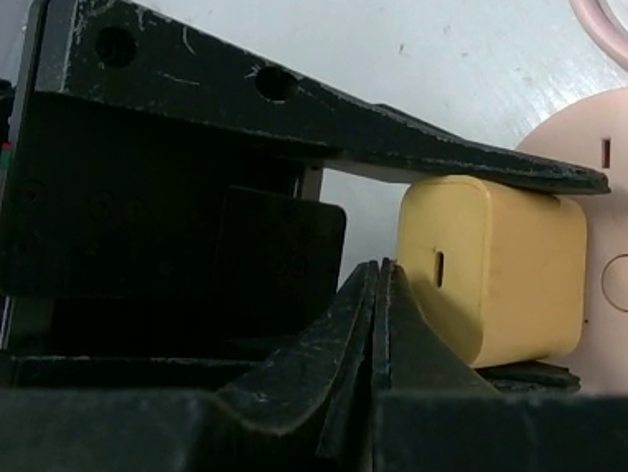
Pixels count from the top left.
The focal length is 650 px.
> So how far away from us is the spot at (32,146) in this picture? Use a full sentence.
The spot at (32,146) lies at roughly 132 mm from the camera.
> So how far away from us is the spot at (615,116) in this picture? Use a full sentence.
The spot at (615,116) lies at roughly 156 mm from the camera.
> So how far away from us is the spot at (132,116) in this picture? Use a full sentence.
The spot at (132,116) lies at roughly 141 mm from the camera.
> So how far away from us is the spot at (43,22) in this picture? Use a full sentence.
The spot at (43,22) lies at roughly 131 mm from the camera.
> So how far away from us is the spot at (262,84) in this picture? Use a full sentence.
The spot at (262,84) lies at roughly 142 mm from the camera.
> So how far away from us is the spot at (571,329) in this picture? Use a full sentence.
The spot at (571,329) lies at roughly 151 mm from the camera.
